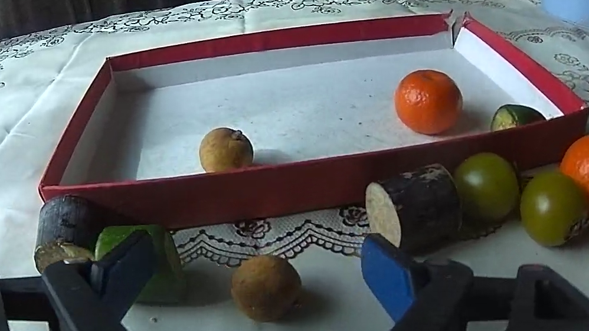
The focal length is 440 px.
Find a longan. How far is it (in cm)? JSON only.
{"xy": [225, 151], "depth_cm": 23.4}
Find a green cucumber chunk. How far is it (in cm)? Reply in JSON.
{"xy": [170, 260], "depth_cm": 17.3}
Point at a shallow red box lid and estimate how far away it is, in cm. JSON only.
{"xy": [212, 193], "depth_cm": 20.4}
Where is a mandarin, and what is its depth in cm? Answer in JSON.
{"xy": [426, 101], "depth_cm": 25.5}
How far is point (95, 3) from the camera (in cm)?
93.0
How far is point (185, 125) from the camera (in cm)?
30.8
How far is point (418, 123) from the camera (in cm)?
26.2
